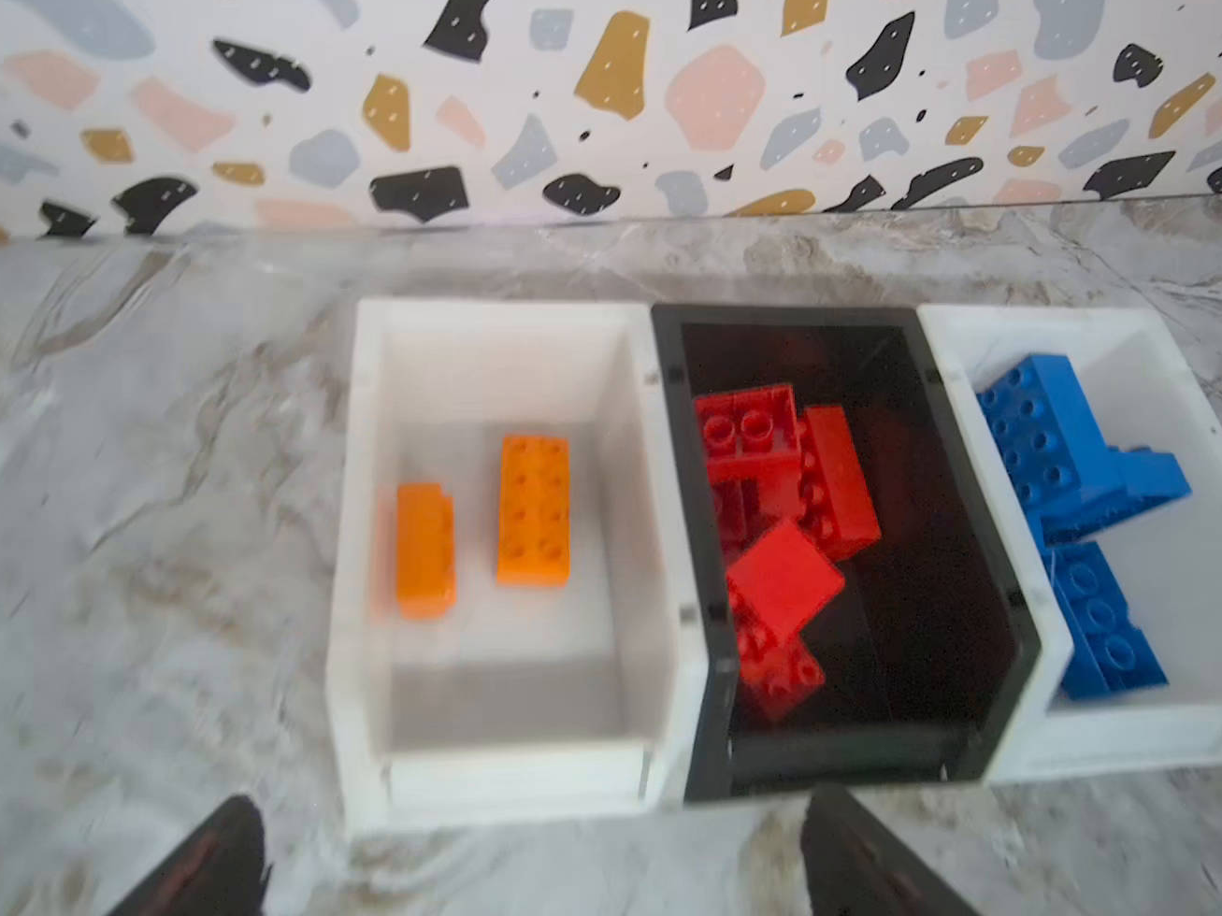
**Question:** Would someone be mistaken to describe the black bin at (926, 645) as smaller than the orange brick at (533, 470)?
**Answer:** yes

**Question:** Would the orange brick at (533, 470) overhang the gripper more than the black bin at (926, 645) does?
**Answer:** no

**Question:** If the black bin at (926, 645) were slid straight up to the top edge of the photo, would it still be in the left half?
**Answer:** no

